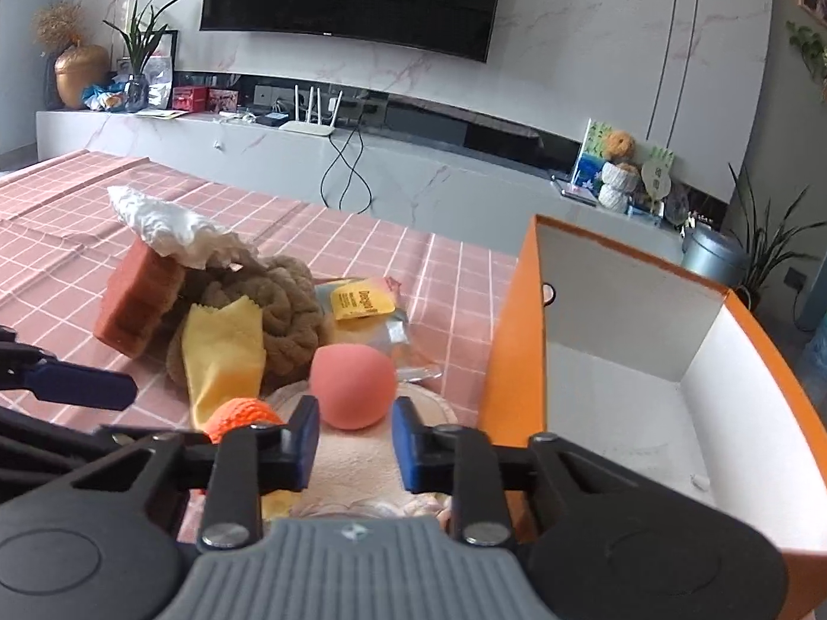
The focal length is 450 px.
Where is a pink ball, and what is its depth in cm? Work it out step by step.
Position in the image: (353, 387)
Edge pixels: (308, 387), (398, 387)
Size in the image = 398 - 308 = 90 px
True size ~ 5.1 cm
Distance = focal length * true size / size in the image = 450 * 5.1 / 90 = 25.5 cm
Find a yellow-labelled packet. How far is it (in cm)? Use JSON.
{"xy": [364, 303], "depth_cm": 33.7}
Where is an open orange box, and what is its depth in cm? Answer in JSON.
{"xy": [631, 352], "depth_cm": 35.9}
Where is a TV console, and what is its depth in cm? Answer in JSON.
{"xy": [364, 163], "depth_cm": 148.8}
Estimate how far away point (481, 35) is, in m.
1.299
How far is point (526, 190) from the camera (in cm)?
137.3
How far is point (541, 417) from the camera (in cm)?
13.3
